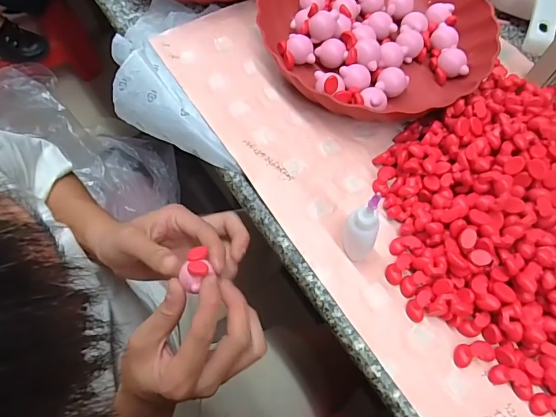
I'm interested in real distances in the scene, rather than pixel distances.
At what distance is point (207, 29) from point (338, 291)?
318mm

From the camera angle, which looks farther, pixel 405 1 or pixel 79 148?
pixel 79 148

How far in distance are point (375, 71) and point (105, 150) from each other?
77.4cm

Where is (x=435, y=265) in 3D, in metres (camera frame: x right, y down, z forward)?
(0.128, 0.046, 0.329)

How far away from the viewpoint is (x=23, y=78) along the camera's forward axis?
93.6cm

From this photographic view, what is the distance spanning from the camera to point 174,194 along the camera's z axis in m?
0.99

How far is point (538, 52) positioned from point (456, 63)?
0.250ft

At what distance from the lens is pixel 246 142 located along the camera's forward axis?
390 mm

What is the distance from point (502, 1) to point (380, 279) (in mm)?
373

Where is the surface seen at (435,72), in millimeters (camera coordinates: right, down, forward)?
(170, -147, 431)

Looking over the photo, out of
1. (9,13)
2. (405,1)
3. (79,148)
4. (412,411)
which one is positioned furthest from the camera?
(9,13)

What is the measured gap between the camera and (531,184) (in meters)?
0.33

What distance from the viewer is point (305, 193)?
371mm

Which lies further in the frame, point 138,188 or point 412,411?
point 138,188

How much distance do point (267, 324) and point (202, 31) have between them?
17.95 inches

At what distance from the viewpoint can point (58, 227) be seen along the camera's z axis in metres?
0.42

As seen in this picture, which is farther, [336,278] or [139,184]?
[139,184]

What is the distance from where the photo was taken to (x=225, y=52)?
0.44 metres

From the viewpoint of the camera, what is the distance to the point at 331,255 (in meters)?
0.35

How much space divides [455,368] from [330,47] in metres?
0.32

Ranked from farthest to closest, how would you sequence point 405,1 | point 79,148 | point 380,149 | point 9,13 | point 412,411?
point 9,13
point 79,148
point 405,1
point 380,149
point 412,411

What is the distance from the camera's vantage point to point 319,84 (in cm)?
39.9

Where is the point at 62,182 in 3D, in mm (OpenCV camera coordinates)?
(-252, -30, 494)
